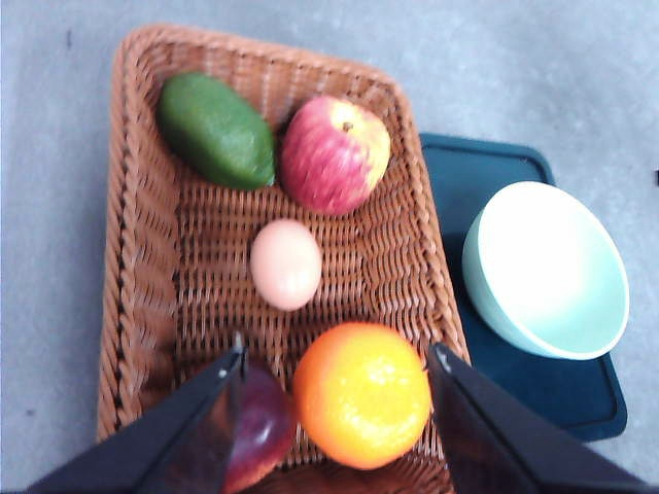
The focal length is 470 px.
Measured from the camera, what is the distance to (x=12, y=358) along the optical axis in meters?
0.251

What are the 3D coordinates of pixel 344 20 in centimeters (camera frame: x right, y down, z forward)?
(0.2, -21.7, 45.0)

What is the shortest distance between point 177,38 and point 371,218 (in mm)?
173

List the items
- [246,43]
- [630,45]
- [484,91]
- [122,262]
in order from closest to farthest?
[122,262] → [246,43] → [484,91] → [630,45]

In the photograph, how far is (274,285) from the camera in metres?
0.277

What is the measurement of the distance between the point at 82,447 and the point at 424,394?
0.184 meters

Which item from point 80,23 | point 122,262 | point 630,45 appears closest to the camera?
point 122,262

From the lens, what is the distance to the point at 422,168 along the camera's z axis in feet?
1.083

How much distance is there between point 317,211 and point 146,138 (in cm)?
11.4

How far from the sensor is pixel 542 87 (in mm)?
536

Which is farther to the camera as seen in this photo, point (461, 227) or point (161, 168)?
point (461, 227)

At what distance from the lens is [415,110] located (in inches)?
17.38

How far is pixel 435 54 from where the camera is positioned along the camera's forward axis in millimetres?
485

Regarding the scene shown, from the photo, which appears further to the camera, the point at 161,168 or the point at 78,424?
the point at 161,168

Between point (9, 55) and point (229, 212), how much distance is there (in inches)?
7.05

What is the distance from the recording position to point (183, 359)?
10.78 inches

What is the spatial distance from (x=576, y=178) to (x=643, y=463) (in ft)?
0.900

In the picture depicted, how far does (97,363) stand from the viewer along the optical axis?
26.5 cm

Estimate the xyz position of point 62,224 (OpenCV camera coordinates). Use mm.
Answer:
(-170, -13, 285)

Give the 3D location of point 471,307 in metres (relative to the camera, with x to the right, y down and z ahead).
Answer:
(0.104, 0.050, 0.380)

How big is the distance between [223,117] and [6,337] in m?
0.170

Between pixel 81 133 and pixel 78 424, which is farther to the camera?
pixel 81 133

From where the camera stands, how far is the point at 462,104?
472 mm
